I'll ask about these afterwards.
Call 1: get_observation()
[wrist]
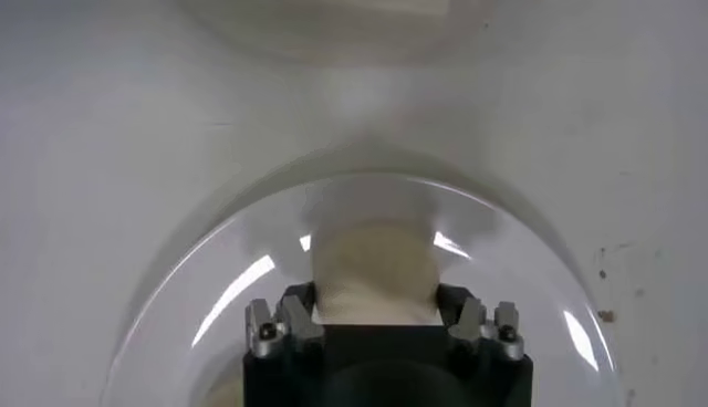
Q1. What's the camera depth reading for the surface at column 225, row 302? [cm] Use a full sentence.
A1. Relative to the camera, the surface at column 225, row 302 sits at a depth of 21.9 cm.

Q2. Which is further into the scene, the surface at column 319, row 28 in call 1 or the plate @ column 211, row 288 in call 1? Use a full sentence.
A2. Of the surface at column 319, row 28 in call 1 and the plate @ column 211, row 288 in call 1, the more distant from the viewpoint is the surface at column 319, row 28 in call 1.

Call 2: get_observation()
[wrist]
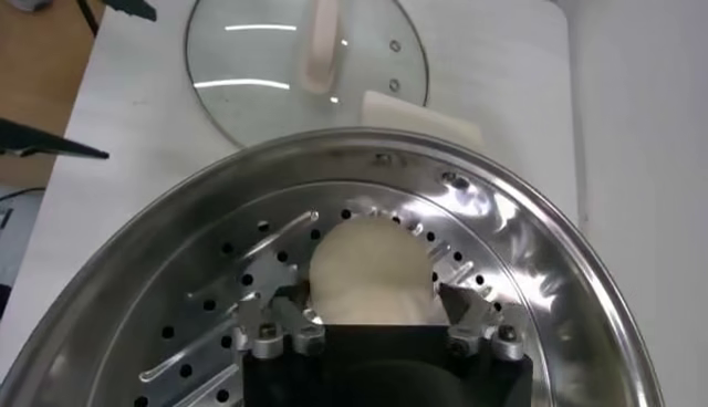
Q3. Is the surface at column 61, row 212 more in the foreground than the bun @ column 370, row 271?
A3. No

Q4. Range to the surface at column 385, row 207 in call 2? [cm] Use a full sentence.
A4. The distance between the lens and the surface at column 385, row 207 in call 2 is 23.9 cm.

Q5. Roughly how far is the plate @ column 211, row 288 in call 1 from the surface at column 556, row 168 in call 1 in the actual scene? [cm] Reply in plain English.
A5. Straight-line distance, the plate @ column 211, row 288 in call 1 to the surface at column 556, row 168 in call 1: 24.6 cm.

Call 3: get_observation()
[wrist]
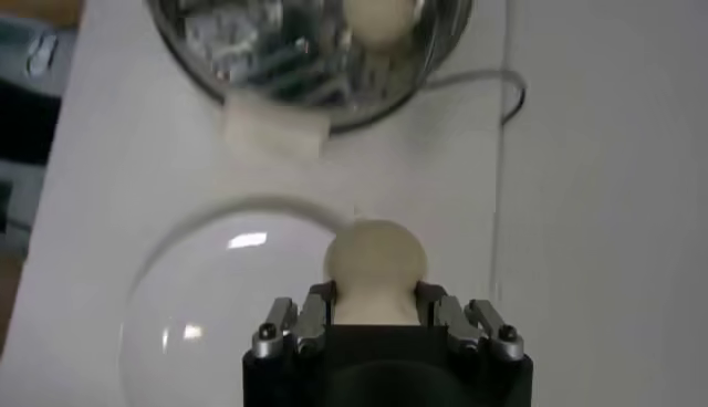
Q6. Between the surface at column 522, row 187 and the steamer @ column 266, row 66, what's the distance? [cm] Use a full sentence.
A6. The steamer @ column 266, row 66 lies at a distance from the surface at column 522, row 187 of about 42.1 cm.

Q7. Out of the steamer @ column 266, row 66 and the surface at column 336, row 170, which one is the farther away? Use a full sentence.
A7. Of the steamer @ column 266, row 66 and the surface at column 336, row 170, the more remote from the camera is the surface at column 336, row 170.

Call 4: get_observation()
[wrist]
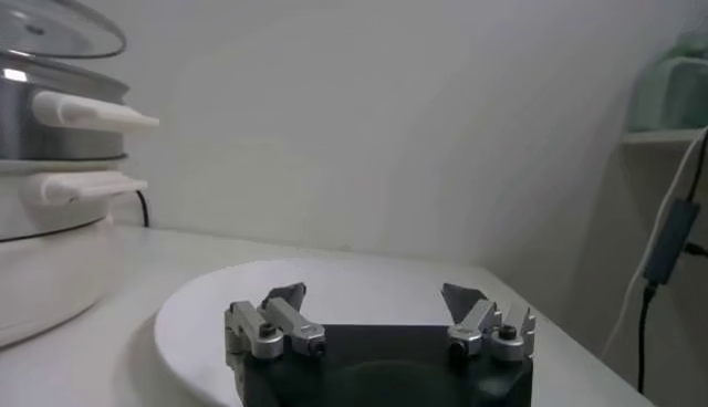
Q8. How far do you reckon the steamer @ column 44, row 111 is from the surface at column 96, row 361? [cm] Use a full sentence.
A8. A straight line from the steamer @ column 44, row 111 to the surface at column 96, row 361 would be 18.7 cm long.

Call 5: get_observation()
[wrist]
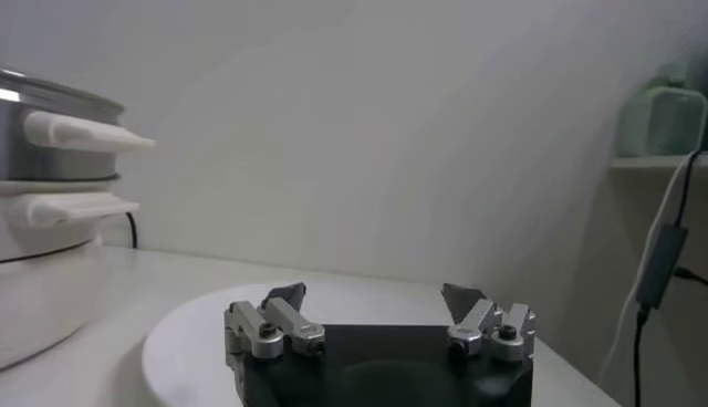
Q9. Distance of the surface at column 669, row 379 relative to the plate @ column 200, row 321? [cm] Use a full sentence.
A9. A string stretched from the plate @ column 200, row 321 to the surface at column 669, row 379 would measure 90.6 cm.

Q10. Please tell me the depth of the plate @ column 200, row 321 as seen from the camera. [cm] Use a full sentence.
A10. From where the picture was taken, the plate @ column 200, row 321 is about 34.6 cm away.

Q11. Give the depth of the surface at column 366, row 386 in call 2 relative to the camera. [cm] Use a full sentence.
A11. The surface at column 366, row 386 in call 2 appears at a camera distance of 12.6 cm.

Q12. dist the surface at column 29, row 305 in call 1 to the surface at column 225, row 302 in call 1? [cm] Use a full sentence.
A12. The distance separating the surface at column 29, row 305 in call 1 and the surface at column 225, row 302 in call 1 is roughly 12.1 cm.

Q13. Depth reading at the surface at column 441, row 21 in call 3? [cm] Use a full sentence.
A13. The range from the camera to the surface at column 441, row 21 in call 3 is 31.5 cm.

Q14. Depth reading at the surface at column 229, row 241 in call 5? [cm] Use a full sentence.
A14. From where the picture was taken, the surface at column 229, row 241 in call 5 is about 65.0 cm away.

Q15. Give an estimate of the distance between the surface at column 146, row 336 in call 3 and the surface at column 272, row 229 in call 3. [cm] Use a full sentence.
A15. Measured in 3D, the distance from the surface at column 146, row 336 in call 3 to the surface at column 272, row 229 in call 3 is 18.5 cm.

